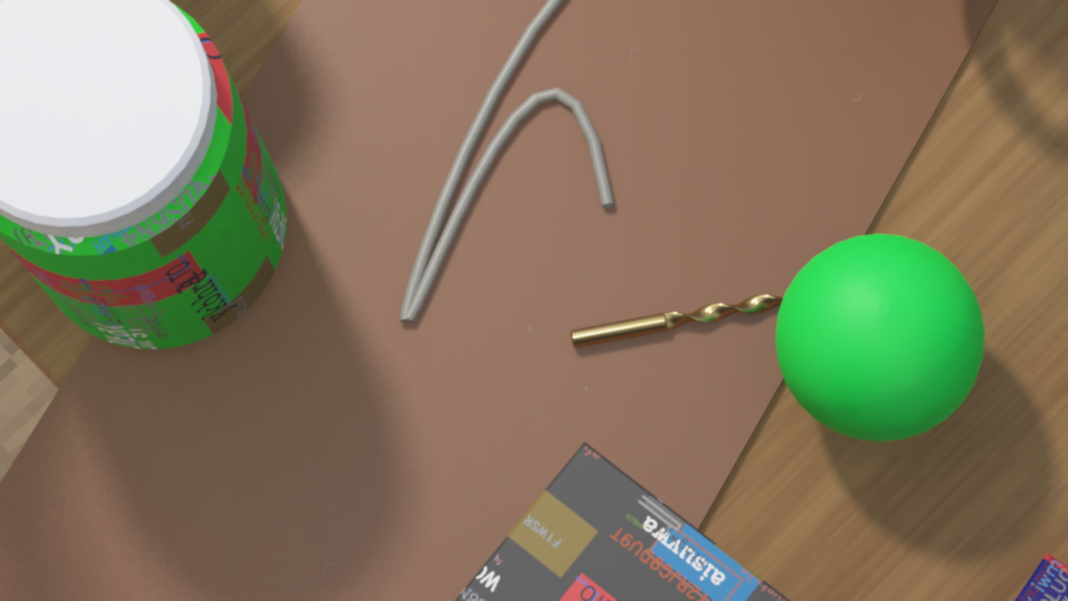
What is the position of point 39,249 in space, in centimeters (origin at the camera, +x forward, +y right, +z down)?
(87.9, -14.9, -1.6)

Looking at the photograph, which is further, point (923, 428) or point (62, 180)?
point (923, 428)

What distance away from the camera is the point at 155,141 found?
864 millimetres

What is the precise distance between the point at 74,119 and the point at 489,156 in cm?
17.5

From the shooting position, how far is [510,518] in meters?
0.962

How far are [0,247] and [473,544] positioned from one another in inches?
7.73

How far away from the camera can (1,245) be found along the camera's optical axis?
100.4 centimetres

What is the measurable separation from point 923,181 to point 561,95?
0.126 m

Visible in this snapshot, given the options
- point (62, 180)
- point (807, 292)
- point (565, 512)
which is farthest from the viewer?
point (807, 292)

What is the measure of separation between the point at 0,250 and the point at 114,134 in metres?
0.154

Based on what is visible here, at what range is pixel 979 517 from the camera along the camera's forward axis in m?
0.954

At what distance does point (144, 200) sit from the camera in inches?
33.89

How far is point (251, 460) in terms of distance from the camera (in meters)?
0.974

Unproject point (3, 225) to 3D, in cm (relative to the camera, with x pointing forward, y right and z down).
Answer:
(88.0, -16.0, -2.3)

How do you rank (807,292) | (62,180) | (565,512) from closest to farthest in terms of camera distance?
(565,512)
(62,180)
(807,292)

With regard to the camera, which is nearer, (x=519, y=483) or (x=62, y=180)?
(x=62, y=180)

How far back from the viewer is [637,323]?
3.186 feet

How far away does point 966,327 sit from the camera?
914 millimetres

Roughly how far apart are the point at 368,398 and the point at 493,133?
0.334 feet

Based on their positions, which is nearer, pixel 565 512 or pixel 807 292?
pixel 565 512

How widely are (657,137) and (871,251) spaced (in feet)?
0.356

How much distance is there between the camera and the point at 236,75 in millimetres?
1016

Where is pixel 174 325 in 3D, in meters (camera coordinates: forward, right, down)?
(0.957, -0.118, 0.008)
